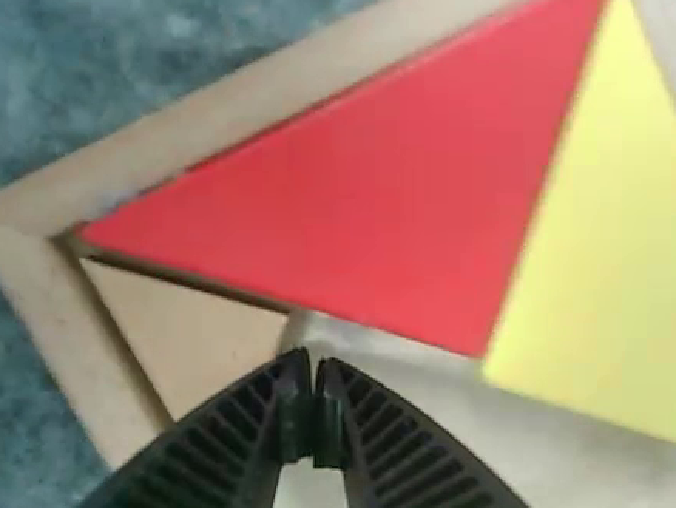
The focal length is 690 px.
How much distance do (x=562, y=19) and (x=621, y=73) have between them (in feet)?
0.046

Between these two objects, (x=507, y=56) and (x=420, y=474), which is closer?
(x=420, y=474)

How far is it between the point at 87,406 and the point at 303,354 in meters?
0.037

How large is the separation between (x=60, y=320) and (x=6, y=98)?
3.7 centimetres

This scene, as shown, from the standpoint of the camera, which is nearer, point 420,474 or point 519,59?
point 420,474

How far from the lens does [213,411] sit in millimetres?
105

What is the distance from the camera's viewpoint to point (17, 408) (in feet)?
0.402

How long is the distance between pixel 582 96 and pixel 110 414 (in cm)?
9.7

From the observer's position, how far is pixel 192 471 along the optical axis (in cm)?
9.6

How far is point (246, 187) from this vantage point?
0.116 meters

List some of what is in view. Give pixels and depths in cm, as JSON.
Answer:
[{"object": "yellow triangle", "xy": [644, 312], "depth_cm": 12.2}, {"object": "red triangle", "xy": [381, 189], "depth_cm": 11.8}]

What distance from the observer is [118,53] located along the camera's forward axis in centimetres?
11.7

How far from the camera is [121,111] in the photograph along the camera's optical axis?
0.118m

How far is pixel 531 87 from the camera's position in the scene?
0.118 metres

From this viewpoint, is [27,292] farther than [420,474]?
Yes

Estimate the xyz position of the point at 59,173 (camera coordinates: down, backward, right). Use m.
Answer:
(-0.013, -0.115, -0.045)

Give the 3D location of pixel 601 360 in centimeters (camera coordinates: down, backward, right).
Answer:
(1.9, -12.3, 4.7)

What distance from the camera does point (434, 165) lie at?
0.387ft
